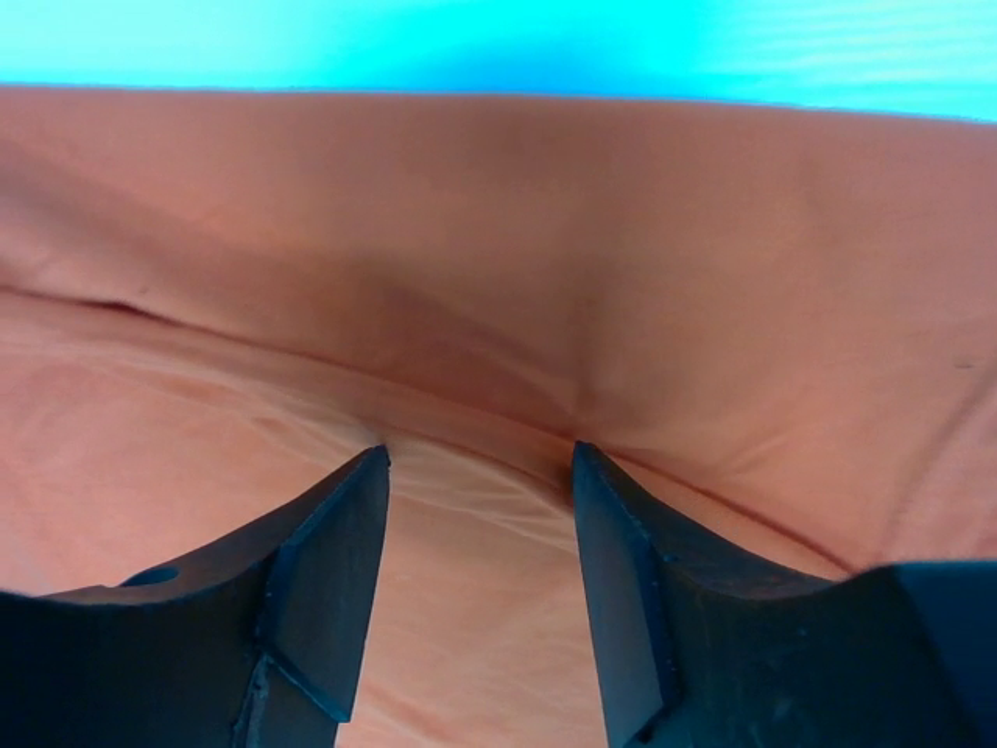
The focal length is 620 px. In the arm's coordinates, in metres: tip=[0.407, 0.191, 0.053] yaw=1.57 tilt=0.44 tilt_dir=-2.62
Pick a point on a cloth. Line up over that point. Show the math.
Cloth: pixel (260, 287)
Going straight down, the gripper lands at: (500, 412)
Gap right in the picture ≈ -0.064 m
Gap up in the picture ≈ 0.032 m
Picture right, in the arm's axes = (cos(yaw), sin(yaw)) = (cos(1.57), sin(1.57)) = (0.001, 1.000)
Picture up, in the arm's axes = (-sin(yaw), cos(yaw)) = (-1.000, 0.001)
Move = gap right * picture right + gap up * picture up = -0.064 * (0.001, 1.000) + 0.032 * (-1.000, 0.001) = (-0.032, -0.064) m
New position = tip + move = (0.407, 0.191) + (-0.032, -0.064) = (0.375, 0.127) m
Length of the move = sqrt((-0.032)^2 + (-0.064)^2) = 0.072 m
Lined up before the move (within 0.02 m)? 0.072 >= 0.02, so no
